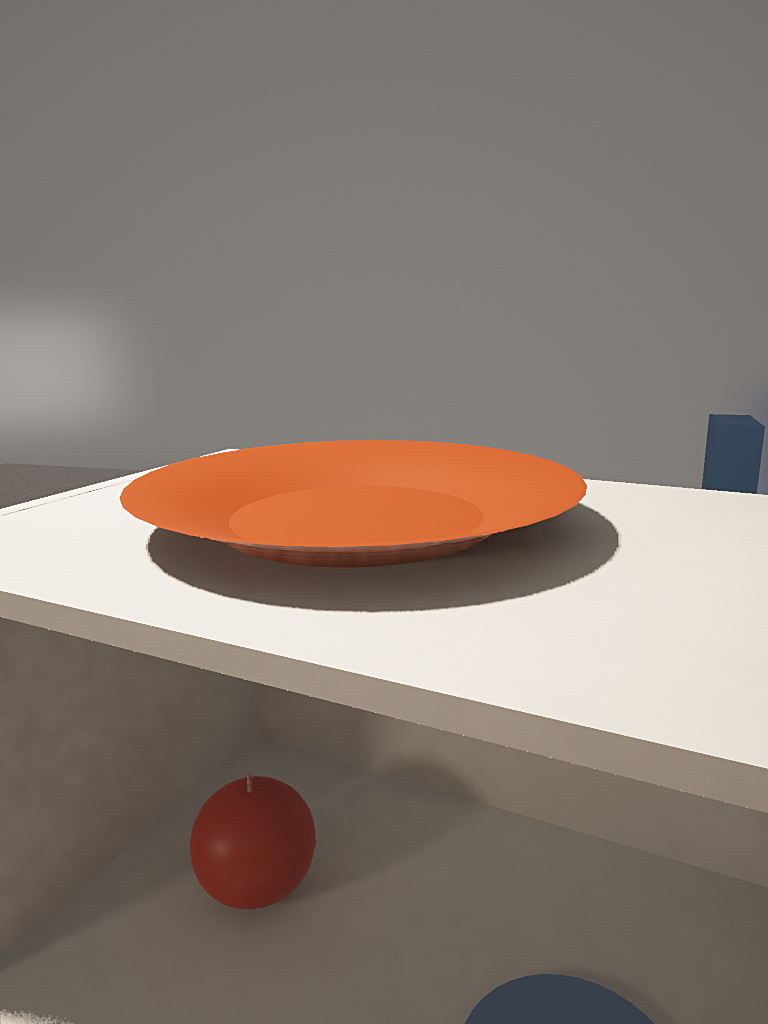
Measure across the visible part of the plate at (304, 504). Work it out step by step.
Real span ≈ 16.9 cm
Endpoints: (127, 511), (584, 495)
Span in pixels = √((584 - 127)² + (511 - 495)²) = 457 px
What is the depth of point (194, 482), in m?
0.338
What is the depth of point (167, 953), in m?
0.364
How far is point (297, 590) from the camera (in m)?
0.244
